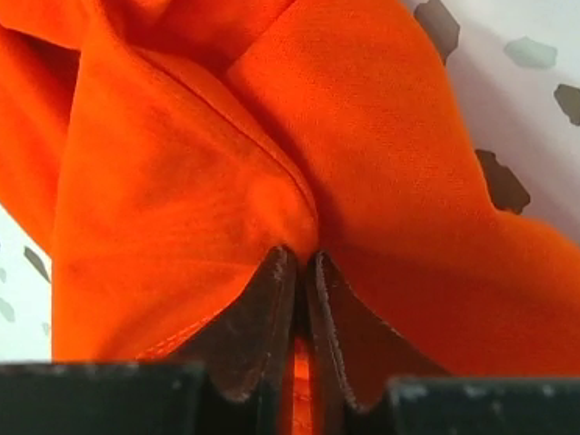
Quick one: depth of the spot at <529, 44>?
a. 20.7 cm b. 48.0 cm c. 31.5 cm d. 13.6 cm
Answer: d
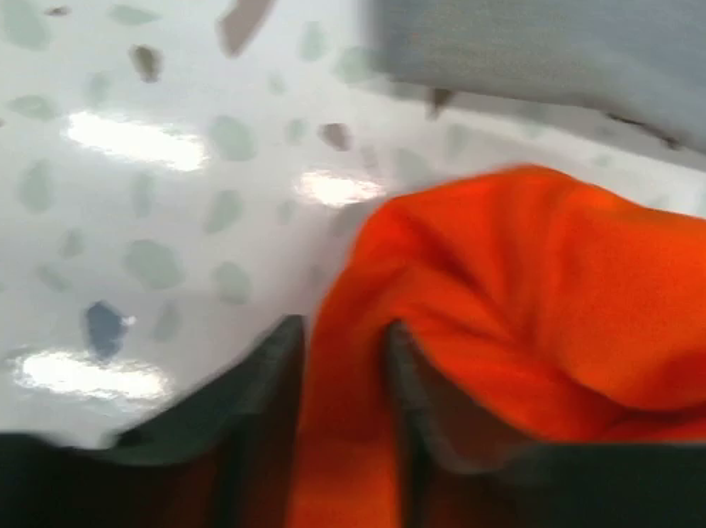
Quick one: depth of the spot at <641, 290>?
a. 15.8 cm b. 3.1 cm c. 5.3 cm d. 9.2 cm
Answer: a
